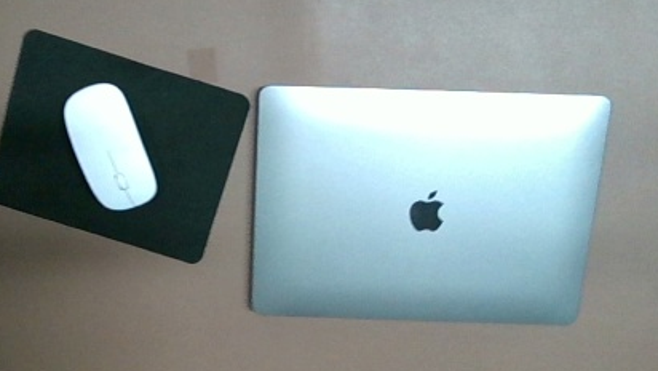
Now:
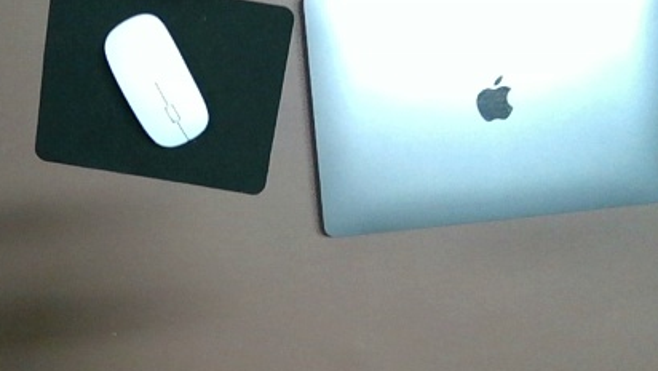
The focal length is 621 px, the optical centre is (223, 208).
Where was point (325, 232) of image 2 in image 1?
[252, 308]
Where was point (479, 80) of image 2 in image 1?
[415, 192]
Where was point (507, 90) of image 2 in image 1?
[439, 205]
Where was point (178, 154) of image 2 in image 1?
[122, 217]
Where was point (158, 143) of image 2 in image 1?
[105, 205]
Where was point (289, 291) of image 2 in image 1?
[212, 356]
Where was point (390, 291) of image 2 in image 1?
[306, 369]
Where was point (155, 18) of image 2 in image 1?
[116, 88]
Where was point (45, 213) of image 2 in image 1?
out of view
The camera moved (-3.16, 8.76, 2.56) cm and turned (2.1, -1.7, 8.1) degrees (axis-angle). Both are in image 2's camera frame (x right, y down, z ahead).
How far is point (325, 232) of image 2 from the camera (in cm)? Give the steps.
In image 1: (252, 308)
Lens distortion: small
Without the rotation = (252, 308) rotated by (-2.1, 1.7, -8.1) degrees = (286, 325)
Shift in y = 325 - 232 = 93 px
Pixels from centre = 325 - 208 = 117 px
Depth = (focal length * move down - pixels from centre * move ahead) / shift = (621 * 8.76 - 117 * 2.56) / 93 = (5439.96 - 299.52) / 93 = 5140.44 / 93 = 55.3 cm
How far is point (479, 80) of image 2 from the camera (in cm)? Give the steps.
In image 1: (415, 192)
Lens distortion: small
Without the rotation = (415, 192) rotated by (-2.1, 1.7, -8.1) degrees = (432, 186)
Shift in y = 186 - 80 = 106 px
Pixels from centre = 186 - 208 = -22 px
Depth = (focal length * move down - pixels from centre * move ahead) / shift = (621 * 8.76 - (-22) * 2.56) / 106 = (5439.96 - (-56.32)) / 106 = 5496.28 / 106 = 51.9 cm
